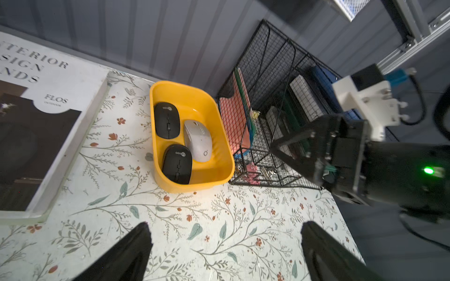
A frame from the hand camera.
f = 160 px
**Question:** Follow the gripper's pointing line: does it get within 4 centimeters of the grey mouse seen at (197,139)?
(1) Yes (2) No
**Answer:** (2) No

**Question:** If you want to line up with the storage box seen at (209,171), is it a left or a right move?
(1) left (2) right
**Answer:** (1) left

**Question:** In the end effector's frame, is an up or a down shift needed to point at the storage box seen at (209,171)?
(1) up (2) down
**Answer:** (2) down

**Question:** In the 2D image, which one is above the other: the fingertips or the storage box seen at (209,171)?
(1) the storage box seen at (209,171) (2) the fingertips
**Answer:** (1) the storage box seen at (209,171)

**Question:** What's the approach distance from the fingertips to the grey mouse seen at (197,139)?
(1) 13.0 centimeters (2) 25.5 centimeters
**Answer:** (2) 25.5 centimeters

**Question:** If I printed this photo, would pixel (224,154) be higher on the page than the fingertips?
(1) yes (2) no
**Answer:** (1) yes

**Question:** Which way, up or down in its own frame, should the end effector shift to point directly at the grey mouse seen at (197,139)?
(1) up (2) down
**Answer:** (2) down

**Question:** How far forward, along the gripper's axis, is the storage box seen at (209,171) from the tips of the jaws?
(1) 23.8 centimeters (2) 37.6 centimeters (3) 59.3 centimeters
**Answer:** (1) 23.8 centimeters

